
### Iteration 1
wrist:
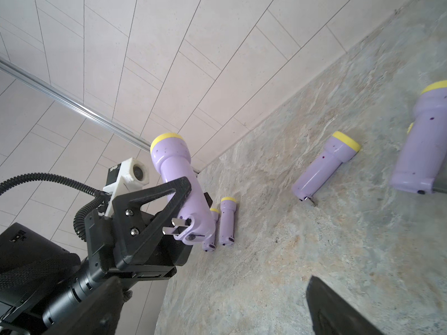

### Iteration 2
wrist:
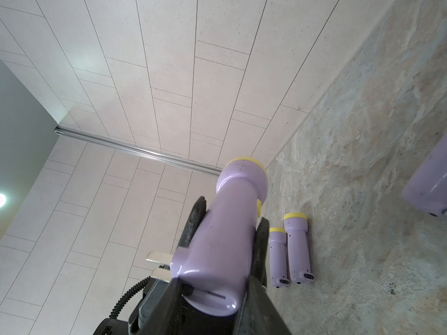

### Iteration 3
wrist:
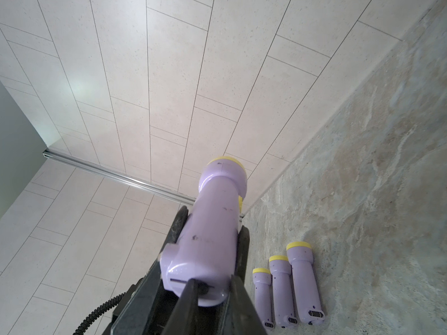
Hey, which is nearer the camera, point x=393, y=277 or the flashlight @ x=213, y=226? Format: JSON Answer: {"answer": "flashlight @ x=213, y=226"}
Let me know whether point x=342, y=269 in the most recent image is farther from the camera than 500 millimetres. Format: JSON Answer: {"answer": false}
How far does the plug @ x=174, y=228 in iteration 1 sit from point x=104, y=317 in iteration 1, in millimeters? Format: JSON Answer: {"answer_mm": 107}
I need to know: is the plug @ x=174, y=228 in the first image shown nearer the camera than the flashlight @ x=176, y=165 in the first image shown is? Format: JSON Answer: {"answer": true}
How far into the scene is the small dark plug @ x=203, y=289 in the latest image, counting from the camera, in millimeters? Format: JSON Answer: {"answer_mm": 96}
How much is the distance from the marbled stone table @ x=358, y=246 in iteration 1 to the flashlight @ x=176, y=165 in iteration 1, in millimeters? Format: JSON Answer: {"answer_mm": 267}
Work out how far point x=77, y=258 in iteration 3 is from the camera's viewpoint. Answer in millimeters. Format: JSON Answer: {"answer_mm": 638}
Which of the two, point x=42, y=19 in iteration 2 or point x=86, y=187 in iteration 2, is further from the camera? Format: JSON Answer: {"answer": "point x=86, y=187 in iteration 2"}
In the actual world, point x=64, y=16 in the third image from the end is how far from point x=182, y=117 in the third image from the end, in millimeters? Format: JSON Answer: {"answer_mm": 425}
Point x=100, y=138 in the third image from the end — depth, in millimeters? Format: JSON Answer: {"answer_mm": 806}
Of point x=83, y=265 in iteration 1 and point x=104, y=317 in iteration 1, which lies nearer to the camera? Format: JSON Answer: {"answer": "point x=104, y=317 in iteration 1"}
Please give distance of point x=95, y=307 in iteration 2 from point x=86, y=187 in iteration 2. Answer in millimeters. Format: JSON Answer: {"answer_mm": 430}
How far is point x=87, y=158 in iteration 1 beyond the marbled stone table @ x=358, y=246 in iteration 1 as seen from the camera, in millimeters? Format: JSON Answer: {"answer_mm": 483}
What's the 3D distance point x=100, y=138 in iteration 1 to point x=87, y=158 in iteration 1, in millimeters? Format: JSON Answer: {"answer_mm": 102}
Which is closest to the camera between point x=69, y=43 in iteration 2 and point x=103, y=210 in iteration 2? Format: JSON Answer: {"answer": "point x=69, y=43 in iteration 2"}
